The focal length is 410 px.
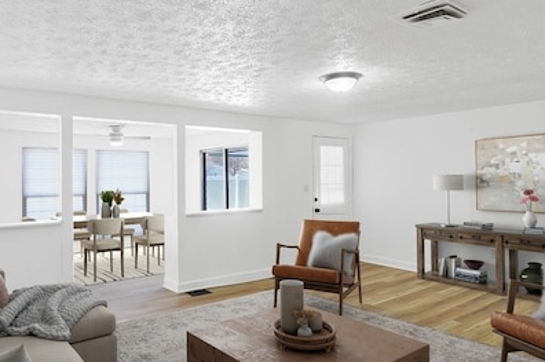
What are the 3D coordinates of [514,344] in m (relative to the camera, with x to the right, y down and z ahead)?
(1.52, 1.05, 2.87)

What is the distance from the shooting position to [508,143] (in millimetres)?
5751

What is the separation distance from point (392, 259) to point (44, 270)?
5167 millimetres

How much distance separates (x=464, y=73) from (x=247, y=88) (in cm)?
199

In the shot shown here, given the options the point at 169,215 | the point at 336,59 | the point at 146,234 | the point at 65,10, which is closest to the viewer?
the point at 65,10

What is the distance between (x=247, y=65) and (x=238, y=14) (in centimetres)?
103

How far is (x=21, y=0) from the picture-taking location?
6.54 feet

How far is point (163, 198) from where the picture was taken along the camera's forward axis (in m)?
8.94

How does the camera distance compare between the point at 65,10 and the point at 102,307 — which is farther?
the point at 102,307

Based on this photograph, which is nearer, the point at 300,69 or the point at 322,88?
the point at 300,69

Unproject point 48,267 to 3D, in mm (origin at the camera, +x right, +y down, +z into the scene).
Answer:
(-2367, 918, 3993)

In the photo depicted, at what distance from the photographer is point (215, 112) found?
5.39m

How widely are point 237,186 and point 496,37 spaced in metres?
5.93

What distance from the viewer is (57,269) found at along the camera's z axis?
13.3 ft

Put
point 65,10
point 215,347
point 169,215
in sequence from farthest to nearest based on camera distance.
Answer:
point 169,215
point 215,347
point 65,10

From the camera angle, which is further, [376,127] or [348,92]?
[376,127]

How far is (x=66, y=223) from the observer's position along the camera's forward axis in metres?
4.11

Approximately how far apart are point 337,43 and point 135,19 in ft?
4.65

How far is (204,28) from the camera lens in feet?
8.30

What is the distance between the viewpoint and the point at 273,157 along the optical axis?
242 inches

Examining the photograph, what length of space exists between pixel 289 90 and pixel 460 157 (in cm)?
310

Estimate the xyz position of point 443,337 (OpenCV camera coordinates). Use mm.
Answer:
(1454, 1366, 3795)

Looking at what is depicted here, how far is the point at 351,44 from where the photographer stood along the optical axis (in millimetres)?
3037
